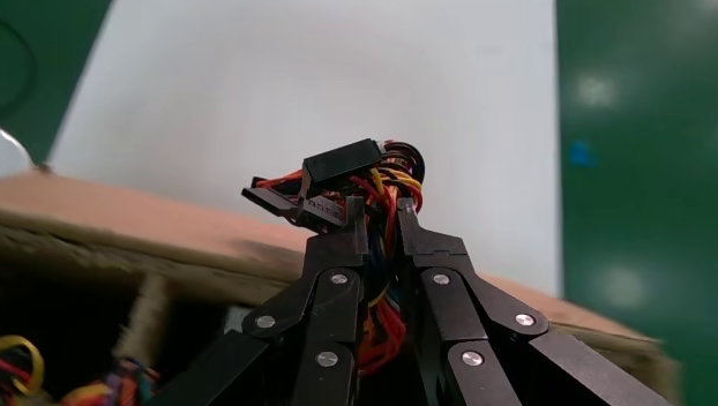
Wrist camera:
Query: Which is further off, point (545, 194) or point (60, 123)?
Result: point (545, 194)
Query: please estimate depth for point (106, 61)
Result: around 55.5 cm
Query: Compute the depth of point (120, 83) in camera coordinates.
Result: around 55.3 cm
